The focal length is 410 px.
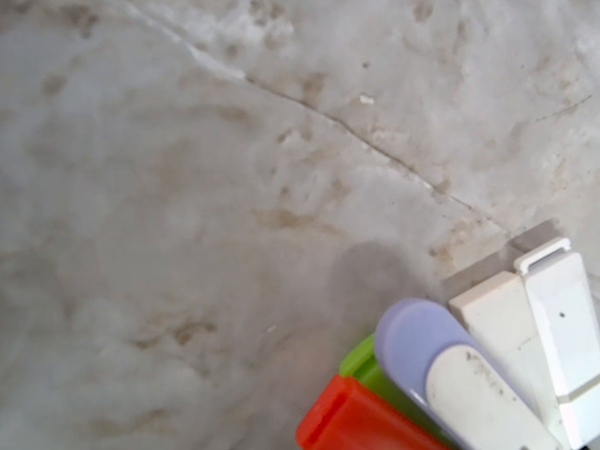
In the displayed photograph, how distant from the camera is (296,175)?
8.7 cm

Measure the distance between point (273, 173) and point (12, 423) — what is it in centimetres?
6.5

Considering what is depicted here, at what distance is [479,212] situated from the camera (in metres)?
0.093

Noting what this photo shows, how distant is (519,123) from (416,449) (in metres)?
0.073

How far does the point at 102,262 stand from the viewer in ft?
0.279

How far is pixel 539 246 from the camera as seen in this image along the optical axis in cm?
9.4

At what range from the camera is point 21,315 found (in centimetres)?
8.5

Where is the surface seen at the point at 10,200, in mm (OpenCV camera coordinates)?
(-48, -3, 83)

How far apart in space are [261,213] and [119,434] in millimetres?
50

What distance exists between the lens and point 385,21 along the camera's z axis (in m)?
0.086

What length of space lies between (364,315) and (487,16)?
0.068 meters

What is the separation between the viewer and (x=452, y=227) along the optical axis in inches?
3.64

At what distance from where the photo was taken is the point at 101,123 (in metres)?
0.083

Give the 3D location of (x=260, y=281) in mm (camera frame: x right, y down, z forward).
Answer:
(-7, 11, 89)

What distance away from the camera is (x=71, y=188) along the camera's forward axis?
83 mm

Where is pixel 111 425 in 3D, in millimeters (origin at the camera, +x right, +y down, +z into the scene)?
(-36, 37, 88)

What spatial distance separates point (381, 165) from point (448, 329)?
0.117 feet
